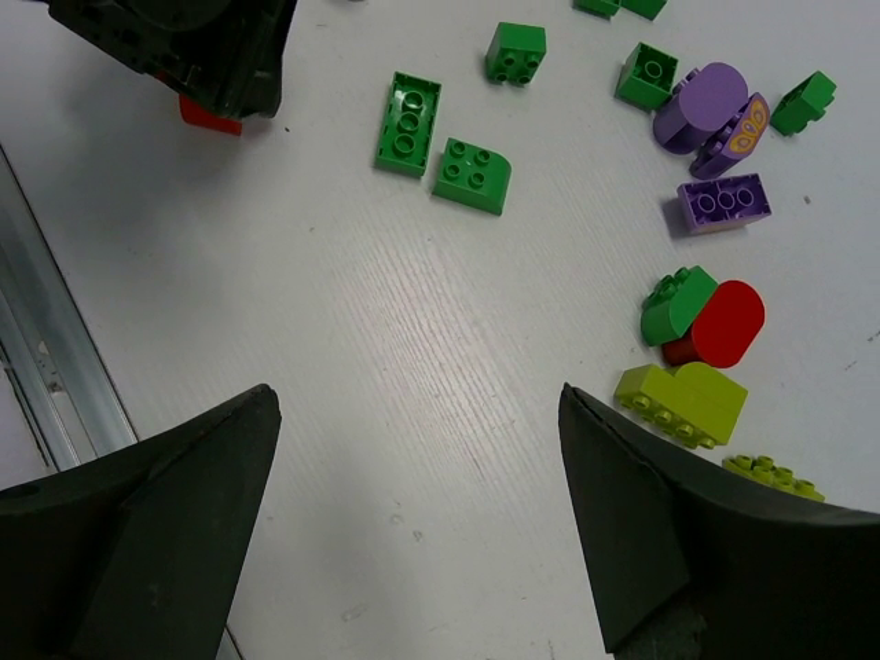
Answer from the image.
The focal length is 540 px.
Splitting the picture with one vertical line so the green lego at pixel (414, 96) and the purple brick at pixel (719, 205) land on different sides, which side gets the green lego at pixel (414, 96): left or right?
Options: left | right
left
Going sideways from the left border of the picture to the purple brick at pixel (719, 205), would the path cross the green lego at pixel (414, 96)'s horizontal position?
Options: no | yes
yes
Suppose a grasp at the current spot misses the green brick at pixel (517, 48). Seen from the camera, which side of the green brick at pixel (517, 48) did the empty grasp land on, right or left?
Options: left | right
left
